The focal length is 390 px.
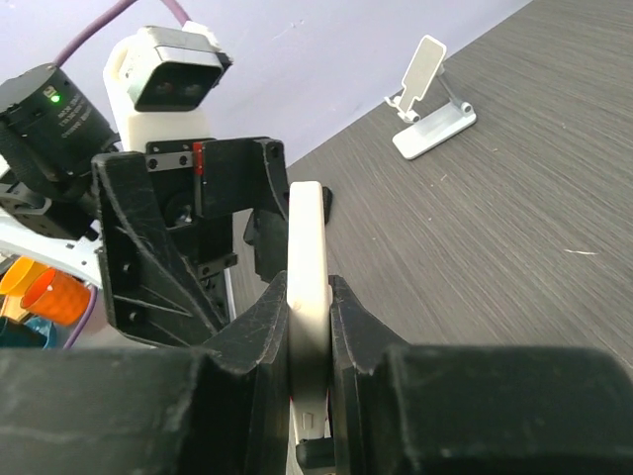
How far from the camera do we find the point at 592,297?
324 millimetres

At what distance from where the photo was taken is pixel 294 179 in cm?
66.5

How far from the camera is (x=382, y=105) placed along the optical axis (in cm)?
66.5

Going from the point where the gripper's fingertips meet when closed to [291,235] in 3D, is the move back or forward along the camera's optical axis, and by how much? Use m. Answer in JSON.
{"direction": "back", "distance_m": 0.023}

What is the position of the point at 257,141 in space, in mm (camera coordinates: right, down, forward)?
(-41, -65, 261)

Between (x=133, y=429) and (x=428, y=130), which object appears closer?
(x=133, y=429)

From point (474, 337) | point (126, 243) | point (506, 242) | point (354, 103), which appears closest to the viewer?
point (126, 243)

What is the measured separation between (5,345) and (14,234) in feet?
1.15

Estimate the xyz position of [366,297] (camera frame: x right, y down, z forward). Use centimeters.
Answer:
(5.5, 6.9, 44.3)

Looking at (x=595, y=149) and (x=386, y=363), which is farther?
(x=595, y=149)

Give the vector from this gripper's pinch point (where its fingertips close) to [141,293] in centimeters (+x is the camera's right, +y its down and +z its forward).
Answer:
(-9.4, 1.3, 6.2)

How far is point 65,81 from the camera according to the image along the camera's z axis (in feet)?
0.77

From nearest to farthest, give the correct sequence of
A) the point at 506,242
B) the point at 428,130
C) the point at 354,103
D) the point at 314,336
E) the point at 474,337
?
the point at 314,336 < the point at 474,337 < the point at 506,242 < the point at 428,130 < the point at 354,103

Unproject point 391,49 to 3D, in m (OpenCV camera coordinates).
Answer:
(0.131, -0.334, 0.689)

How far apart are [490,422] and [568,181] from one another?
45.1 centimetres

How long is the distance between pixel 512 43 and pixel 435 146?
0.23 metres

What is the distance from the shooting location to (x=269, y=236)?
267mm

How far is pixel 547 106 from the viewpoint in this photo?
476mm

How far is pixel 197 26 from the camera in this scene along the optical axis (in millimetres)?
216

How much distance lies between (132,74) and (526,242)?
367mm

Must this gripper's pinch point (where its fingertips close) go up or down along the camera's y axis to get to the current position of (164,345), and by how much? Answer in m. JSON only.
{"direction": "down", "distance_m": 0.041}

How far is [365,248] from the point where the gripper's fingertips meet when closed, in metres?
0.34

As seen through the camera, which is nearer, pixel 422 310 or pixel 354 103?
pixel 422 310

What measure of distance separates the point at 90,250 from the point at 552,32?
685mm

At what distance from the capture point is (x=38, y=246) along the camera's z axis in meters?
0.43

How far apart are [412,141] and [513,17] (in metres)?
0.30

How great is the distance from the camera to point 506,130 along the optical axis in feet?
1.60
